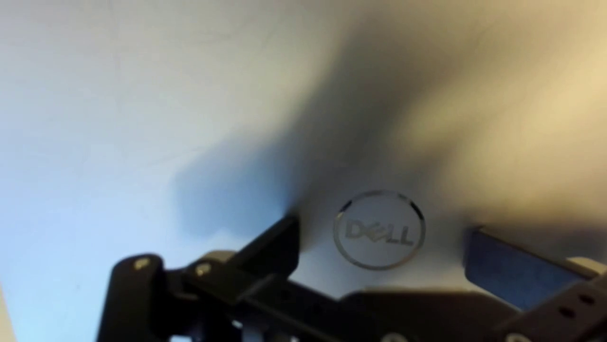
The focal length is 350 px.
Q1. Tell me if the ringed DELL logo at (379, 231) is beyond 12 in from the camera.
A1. nope

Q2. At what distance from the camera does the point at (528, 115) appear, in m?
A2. 0.135 m

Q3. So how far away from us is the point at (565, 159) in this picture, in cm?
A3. 13.9 cm

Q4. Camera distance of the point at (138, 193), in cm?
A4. 15.1 cm

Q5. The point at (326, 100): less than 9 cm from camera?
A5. nope

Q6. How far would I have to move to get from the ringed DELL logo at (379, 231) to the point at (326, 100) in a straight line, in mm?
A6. 61 mm

